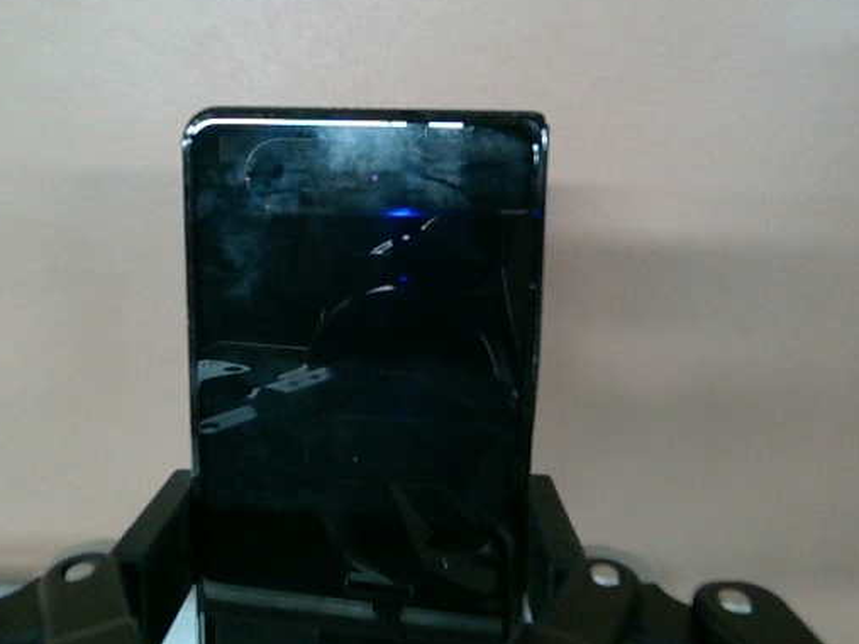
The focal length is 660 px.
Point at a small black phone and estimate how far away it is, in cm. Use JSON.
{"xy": [366, 241], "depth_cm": 14.0}
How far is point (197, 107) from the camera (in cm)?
23.8
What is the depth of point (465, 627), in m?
0.150
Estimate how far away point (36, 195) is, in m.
0.245
